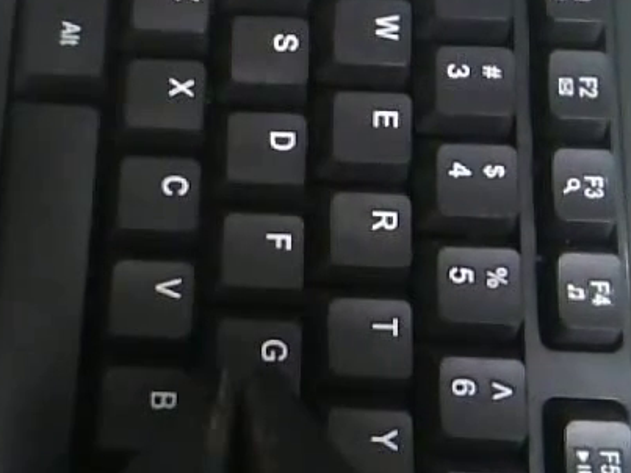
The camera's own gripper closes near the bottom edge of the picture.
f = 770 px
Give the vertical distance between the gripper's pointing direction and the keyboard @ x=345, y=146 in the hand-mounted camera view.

42 mm up

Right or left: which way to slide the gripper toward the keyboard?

Right

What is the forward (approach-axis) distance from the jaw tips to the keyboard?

36 mm

